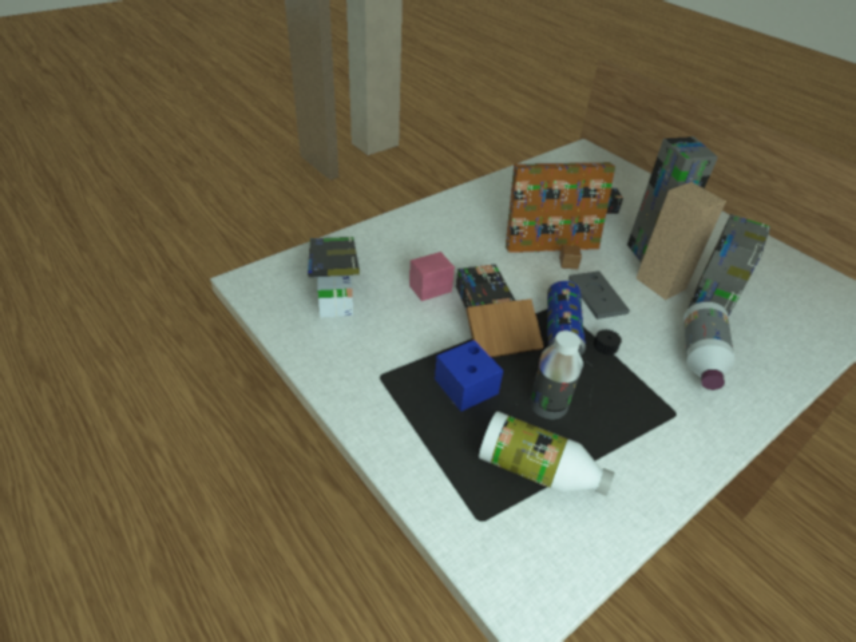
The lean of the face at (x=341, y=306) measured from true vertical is 0 degrees.
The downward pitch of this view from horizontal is 43 degrees.
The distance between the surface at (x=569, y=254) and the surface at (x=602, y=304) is 11.3 cm.
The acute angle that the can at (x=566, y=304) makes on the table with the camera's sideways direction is 83 degrees.
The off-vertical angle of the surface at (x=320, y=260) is 69 degrees.
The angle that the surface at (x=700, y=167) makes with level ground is 90 degrees.
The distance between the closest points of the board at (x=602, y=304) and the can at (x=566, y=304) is 2.2 cm.
